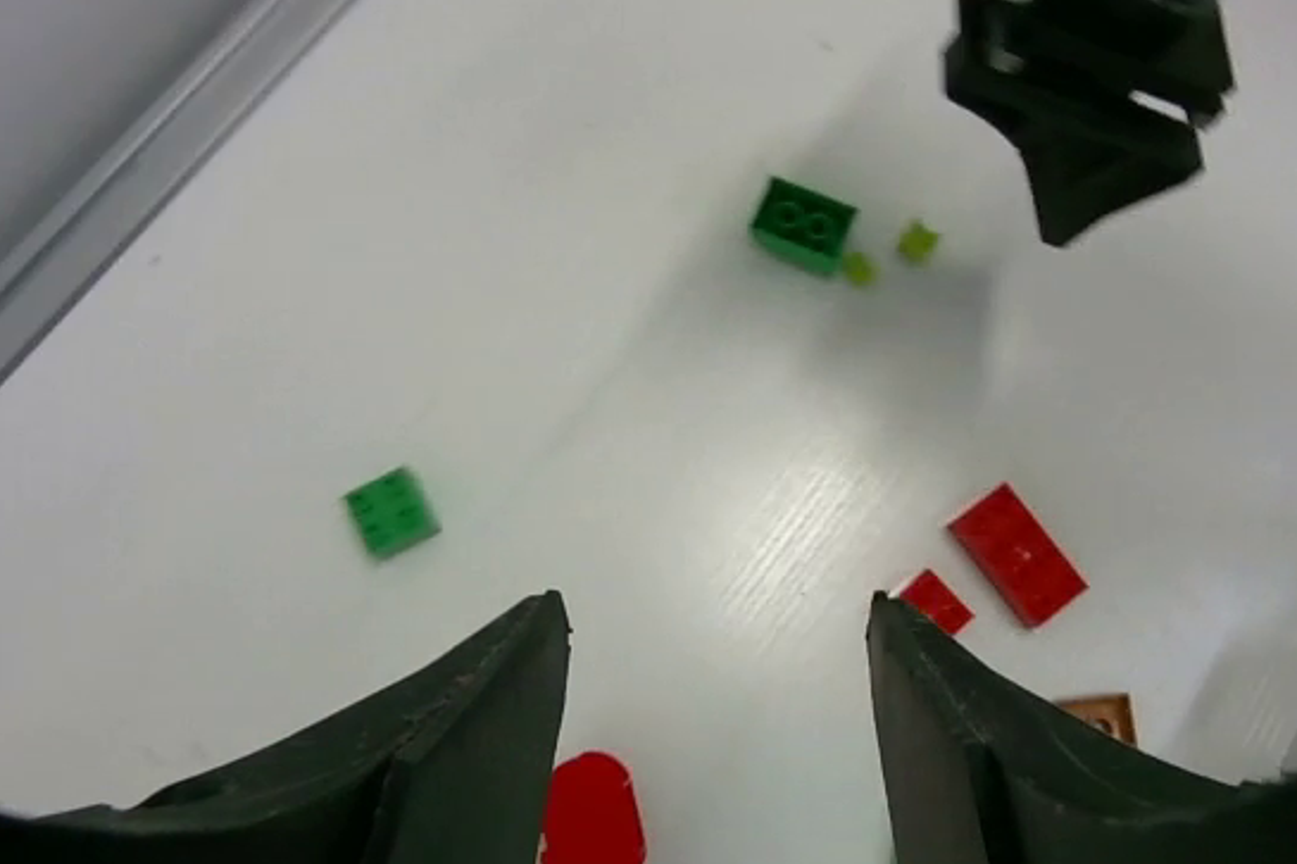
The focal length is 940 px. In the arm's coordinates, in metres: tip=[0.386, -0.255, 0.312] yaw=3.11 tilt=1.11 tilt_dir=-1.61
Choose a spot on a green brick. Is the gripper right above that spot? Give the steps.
Green brick: at (393, 512)
Where the gripper would land: (730, 688)
Gap right in the image ≈ -0.156 m
Gap up in the image ≈ 0.080 m
Image right, in the arm's axes = (cos(yaw), sin(yaw)) = (cos(3.11), sin(3.11)) = (-1.000, 0.032)
Image up, in the arm's axes = (-sin(yaw), cos(yaw)) = (-0.032, -1.000)
Move = gap right · image right + gap up · image up = -0.156 · (-1.000, 0.032) + 0.080 · (-0.032, -1.000) = (0.153, -0.085) m
New position = tip + move = (0.386, -0.255) + (0.153, -0.085) = (0.539, -0.340) m
Length of the move = √(0.153² + (-0.085)²) = 0.175 m
Lined up (within 0.02 m)? 0.175 ≥ 0.02, so no
